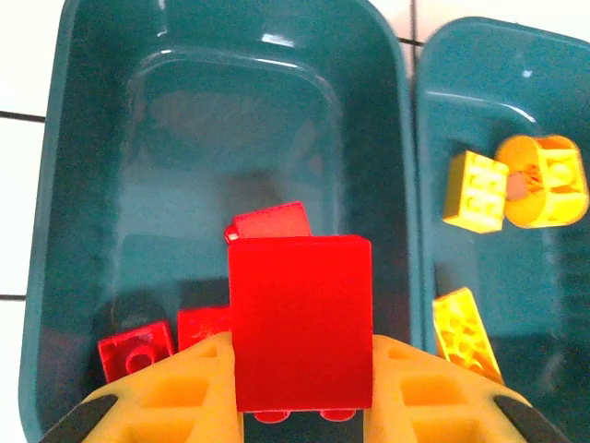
Operator: In a pixel editor, which arrow, left or right, would you hold to drag a marker placed on the red brick at [300, 319] over to the yellow bricks?
a: right b: left
Robot: a: right
Operator: To help a person at the camera spot the yellow bricks, should I tell them it's right or left of the red brick at [300, 319]?
a: left b: right
Robot: b: right
